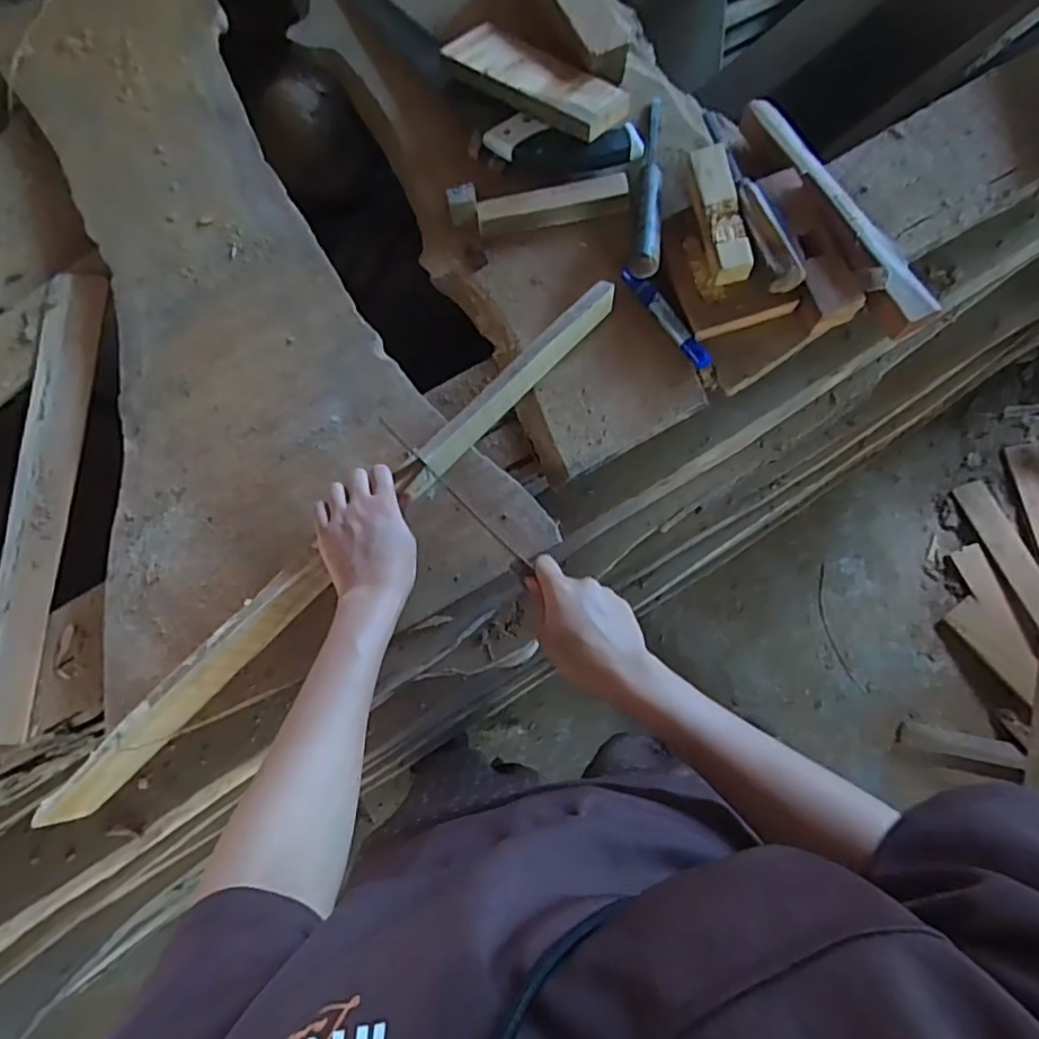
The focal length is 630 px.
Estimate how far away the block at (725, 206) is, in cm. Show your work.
Edges: (702, 147), (737, 283)
True size ≈ 14.0 cm
Size in the image = √((737 − 702)² + (283 − 147)²) = 140 px
Distance from the camera = focal length × true size / size in the image = 630 × 14.0 / 140 = 63.0 cm
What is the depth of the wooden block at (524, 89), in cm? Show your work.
Edges: (452, 40), (622, 124)
True size ≈ 20.5 cm
Size in the image = √((622 − 452)² + (124 − 40)²) = 190 px
Distance from the camera = focal length × true size / size in the image = 630 × 20.5 / 190 = 68.0 cm
